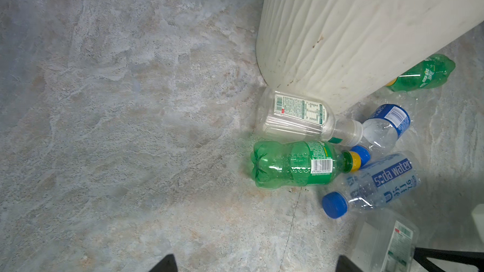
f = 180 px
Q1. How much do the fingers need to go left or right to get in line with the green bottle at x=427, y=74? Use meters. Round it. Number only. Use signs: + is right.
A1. 0.33

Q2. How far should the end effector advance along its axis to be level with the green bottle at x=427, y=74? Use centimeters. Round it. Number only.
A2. 30

